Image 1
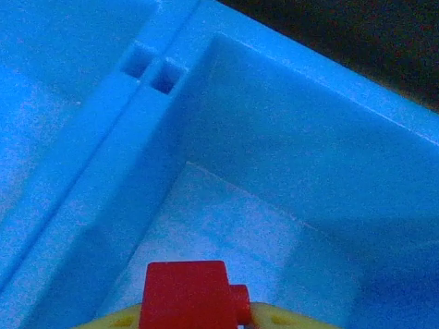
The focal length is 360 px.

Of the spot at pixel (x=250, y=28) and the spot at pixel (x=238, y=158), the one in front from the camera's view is the spot at pixel (x=250, y=28).
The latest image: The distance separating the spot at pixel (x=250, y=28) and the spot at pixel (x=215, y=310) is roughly 9.4 centimetres.
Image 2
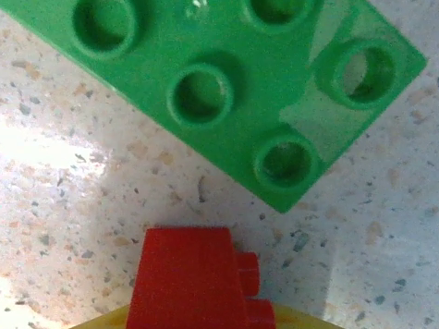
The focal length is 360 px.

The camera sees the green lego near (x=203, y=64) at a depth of 5.3 centimetres.
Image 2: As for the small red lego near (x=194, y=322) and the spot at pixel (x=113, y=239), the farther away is the spot at pixel (x=113, y=239).
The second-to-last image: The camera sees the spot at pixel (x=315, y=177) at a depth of 17.0 centimetres.
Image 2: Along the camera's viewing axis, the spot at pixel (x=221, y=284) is 6.5 centimetres out.
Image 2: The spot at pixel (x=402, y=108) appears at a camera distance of 7.5 centimetres.
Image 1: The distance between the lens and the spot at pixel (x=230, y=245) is 20.8 centimetres.
